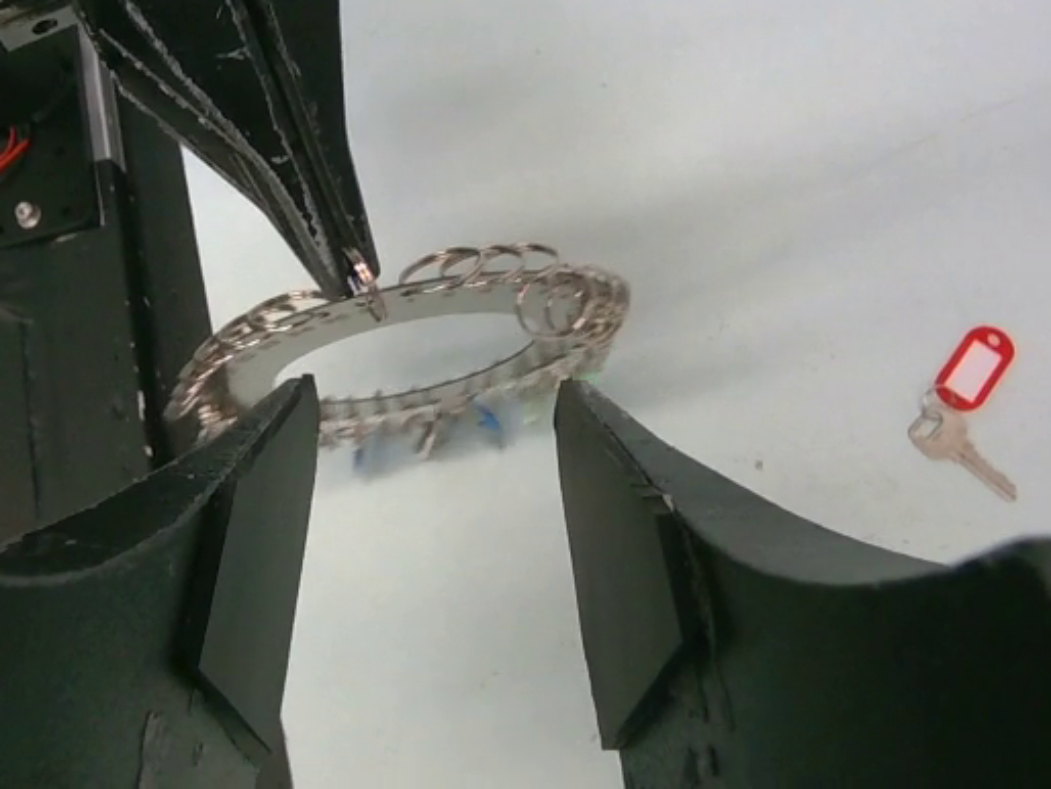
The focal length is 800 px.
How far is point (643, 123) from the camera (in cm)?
45.1
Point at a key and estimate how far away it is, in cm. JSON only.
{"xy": [935, 432], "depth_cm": 38.5}
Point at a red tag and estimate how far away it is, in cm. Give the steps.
Pixel: (986, 350)
Endpoints: (954, 354), (996, 382)
Span in the image = sqrt((996 - 954)**2 + (382 - 354)**2) = 50 px
Actual span ~ 2.3 cm
Depth = focal length * actual span / span in the image = 800 * 2.3 / 50 = 36.8 cm
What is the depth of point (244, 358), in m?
0.219
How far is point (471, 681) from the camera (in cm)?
36.6
